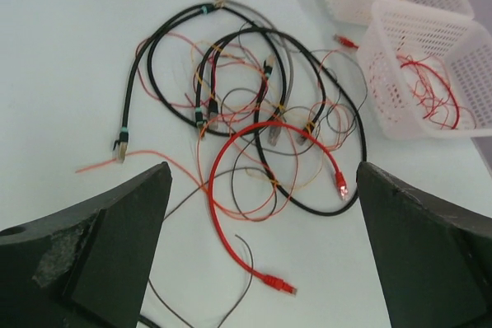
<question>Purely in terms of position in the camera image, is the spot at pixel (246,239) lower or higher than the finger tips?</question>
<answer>lower</answer>
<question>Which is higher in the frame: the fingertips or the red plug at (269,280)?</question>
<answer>the fingertips</answer>
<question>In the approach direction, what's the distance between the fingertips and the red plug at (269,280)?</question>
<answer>roughly 2.9 cm</answer>
